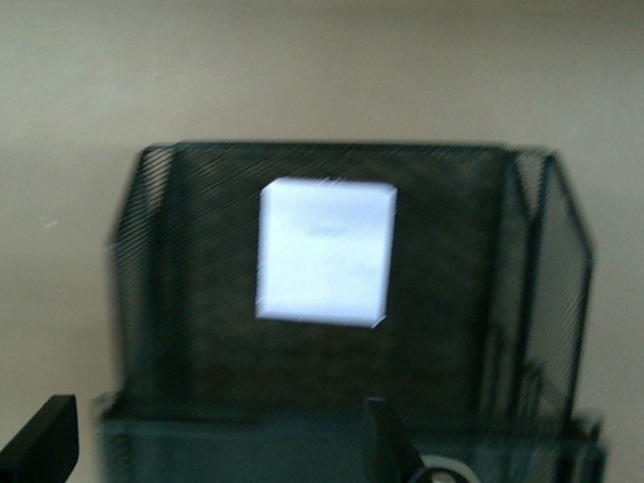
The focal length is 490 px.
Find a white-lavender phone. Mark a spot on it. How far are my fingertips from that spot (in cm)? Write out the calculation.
Where the fingertips would meet: pixel (225, 410), depth ≈ 16.4 cm
White-lavender phone: pixel (327, 250), depth ≈ 28.8 cm
Forward = object depth - fingertip depth = 28.8 - 16.4 = 12.4 cm
Right of the fingertips ≈ 5.2 cm
Down from the fingertips ≈ -4.9 cm
Distance = sqrt(forward^2 + right^2 + down^2) = sqrt(12.4^2 + 5.2^2 + (-4.9)^2) = 14.3 cm
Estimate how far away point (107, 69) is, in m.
0.361
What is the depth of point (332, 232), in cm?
28.5
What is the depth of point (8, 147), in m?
0.380
